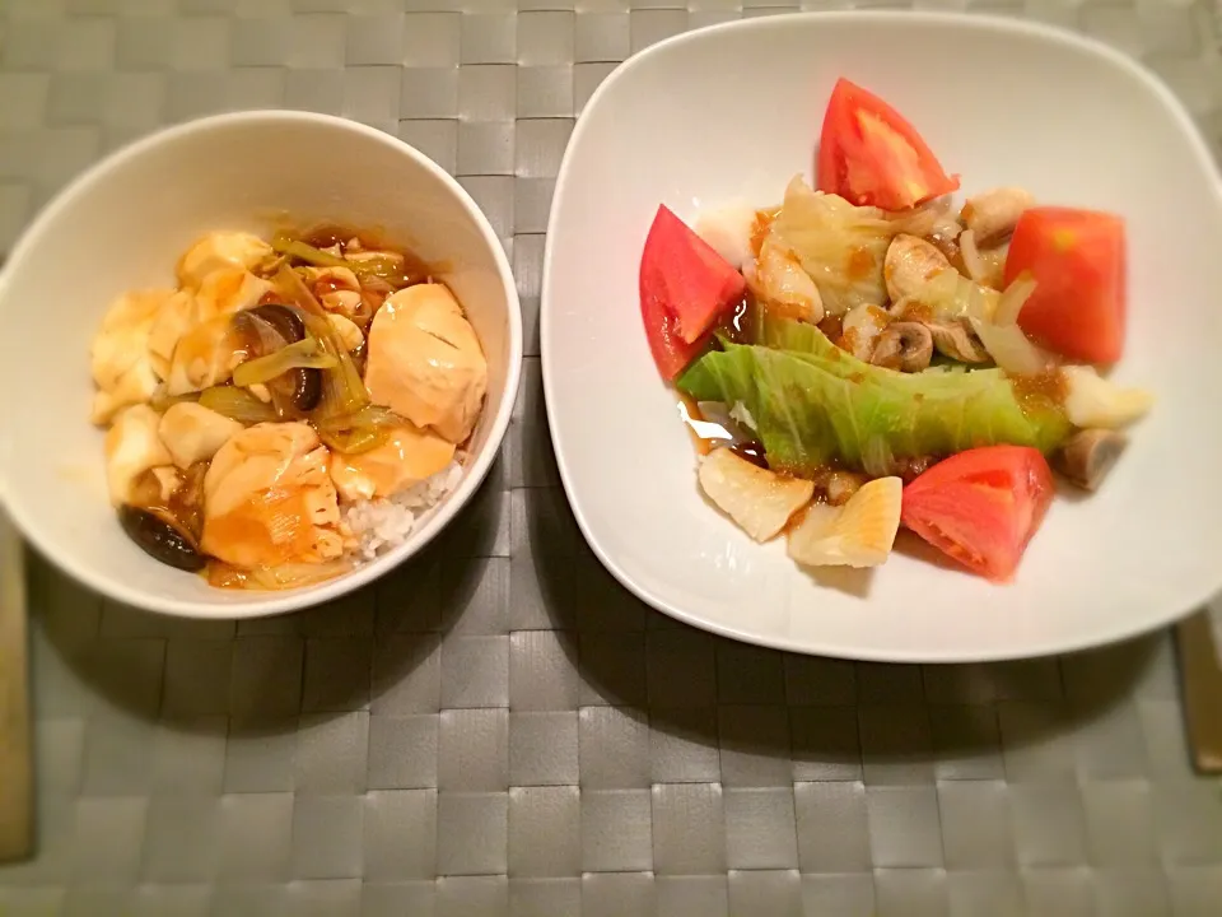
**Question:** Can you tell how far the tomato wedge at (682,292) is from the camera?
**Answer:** Estimated at 39.1 cm.

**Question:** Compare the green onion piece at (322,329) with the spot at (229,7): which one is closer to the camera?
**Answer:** The green onion piece at (322,329) is in front.

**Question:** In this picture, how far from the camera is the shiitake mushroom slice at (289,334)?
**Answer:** 35.8 cm or so.

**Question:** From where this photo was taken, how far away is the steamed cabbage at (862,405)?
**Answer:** The depth is 38.0 cm.

